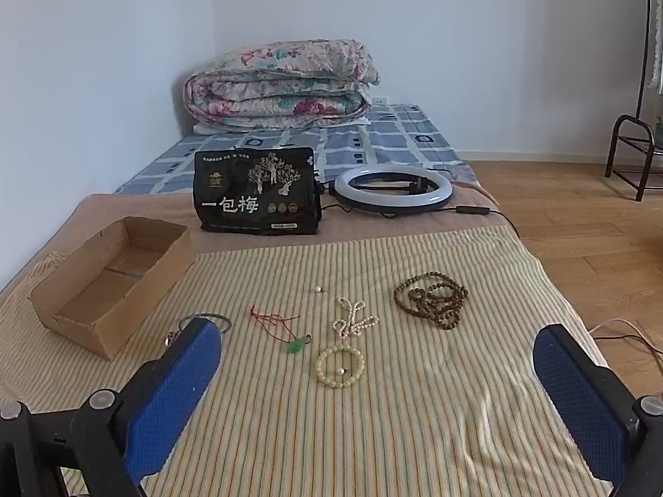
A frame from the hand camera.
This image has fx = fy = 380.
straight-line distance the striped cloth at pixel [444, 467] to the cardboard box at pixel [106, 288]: 54.6 cm
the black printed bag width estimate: 15.2 cm
